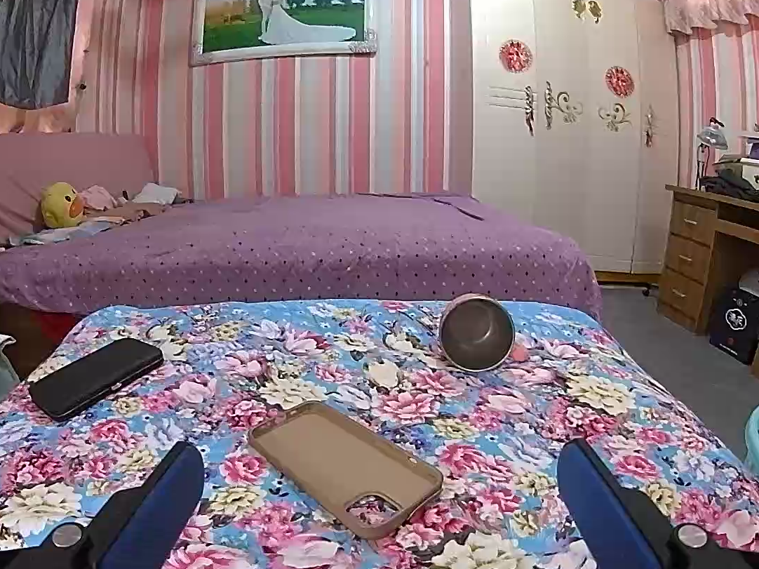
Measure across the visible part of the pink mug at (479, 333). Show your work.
Real size ≈ 8.0 cm
Edge pixels: (438, 333), (515, 333)
Size in pixels = 515 - 438 = 77 px
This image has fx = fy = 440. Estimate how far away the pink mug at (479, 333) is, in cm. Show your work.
Depth = focal length * real size / size in pixels = 440 * 8.0 / 77 = 45.7 cm
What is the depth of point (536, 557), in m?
0.22
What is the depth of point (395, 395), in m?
0.40
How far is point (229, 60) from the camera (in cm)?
255.8
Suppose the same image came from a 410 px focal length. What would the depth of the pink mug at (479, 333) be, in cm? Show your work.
Depth = focal length * real size / size in pixels = 410 * 8.0 / 77 = 42.6 cm
